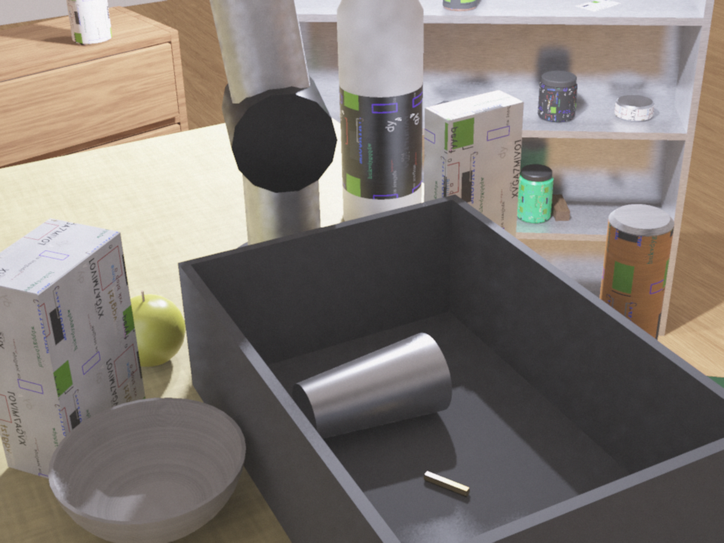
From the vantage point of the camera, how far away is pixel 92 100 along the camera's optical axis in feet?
6.224

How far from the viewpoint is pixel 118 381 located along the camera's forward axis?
81.5cm

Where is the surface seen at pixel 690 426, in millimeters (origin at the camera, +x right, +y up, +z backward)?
(222, -105, -706)

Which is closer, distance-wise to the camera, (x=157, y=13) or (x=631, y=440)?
(x=631, y=440)

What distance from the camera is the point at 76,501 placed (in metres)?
0.741

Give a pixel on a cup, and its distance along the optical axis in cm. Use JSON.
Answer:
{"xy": [377, 388], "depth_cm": 79.8}

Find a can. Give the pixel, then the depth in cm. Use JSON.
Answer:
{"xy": [637, 264], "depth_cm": 85.6}

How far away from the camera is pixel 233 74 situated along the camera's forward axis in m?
0.895

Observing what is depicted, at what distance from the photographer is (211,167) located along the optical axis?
1.294 meters

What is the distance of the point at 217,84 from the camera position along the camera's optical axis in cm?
414.2

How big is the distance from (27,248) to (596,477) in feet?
1.482

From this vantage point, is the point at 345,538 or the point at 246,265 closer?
the point at 345,538

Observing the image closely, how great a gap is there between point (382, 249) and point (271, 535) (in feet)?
0.936

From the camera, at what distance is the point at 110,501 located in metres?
0.765

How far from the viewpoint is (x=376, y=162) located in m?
1.094

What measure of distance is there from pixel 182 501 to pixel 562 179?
1.918 metres

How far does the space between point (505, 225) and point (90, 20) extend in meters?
1.121

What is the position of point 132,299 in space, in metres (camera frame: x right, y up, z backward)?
(-0.200, -0.024, -0.910)

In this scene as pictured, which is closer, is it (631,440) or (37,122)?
(631,440)
